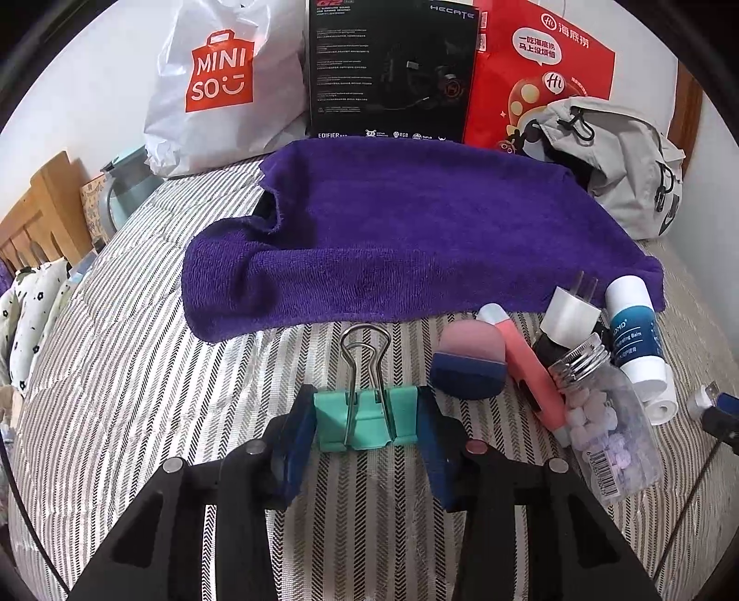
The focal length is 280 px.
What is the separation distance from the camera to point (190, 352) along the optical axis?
0.139m

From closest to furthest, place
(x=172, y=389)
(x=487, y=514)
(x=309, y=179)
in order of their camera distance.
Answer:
(x=487, y=514) → (x=172, y=389) → (x=309, y=179)

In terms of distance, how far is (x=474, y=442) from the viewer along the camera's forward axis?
0.075 m

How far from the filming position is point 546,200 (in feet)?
0.845

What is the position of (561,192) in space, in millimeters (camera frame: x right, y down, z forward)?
(239, -155, 258)

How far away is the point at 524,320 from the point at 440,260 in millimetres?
72

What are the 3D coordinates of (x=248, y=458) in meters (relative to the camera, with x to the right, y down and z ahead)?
(-0.032, 0.038, 0.067)

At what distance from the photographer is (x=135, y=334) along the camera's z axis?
145mm

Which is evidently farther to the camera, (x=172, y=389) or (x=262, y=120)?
(x=262, y=120)

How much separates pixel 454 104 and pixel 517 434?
381mm

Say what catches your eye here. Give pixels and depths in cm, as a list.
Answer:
- green metal binder clip [364, 421]: 11.0 cm
- purple towel [406, 230]: 20.1 cm

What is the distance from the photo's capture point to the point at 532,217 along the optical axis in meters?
0.230

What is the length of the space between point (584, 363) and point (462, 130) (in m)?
0.355

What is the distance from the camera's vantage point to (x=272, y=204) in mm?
169

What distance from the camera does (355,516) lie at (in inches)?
3.67

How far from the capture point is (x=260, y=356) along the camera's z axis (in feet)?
0.457

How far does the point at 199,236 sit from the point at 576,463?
22.6 cm

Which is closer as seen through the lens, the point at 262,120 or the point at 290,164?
the point at 290,164
